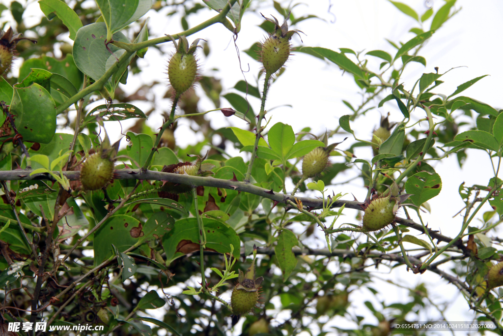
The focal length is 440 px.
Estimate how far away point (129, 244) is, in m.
0.34
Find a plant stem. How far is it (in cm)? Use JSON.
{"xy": [258, 127], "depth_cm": 30.5}
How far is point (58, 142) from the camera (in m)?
0.36
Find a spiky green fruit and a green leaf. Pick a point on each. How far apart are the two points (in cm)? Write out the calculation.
Spiky green fruit: at (246, 290), depth ≈ 31.5 cm
Green leaf: at (190, 238), depth ≈ 34.9 cm
Gap in the image plane ≈ 5.4 cm
Depth gap = 34.9 - 31.5 = 3.4 cm
Straight-line distance = sqrt(gap in the image plane^2 + depth gap^2) = sqrt(5.4^2 + 3.4^2) = 6.4 cm
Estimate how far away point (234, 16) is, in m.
0.29
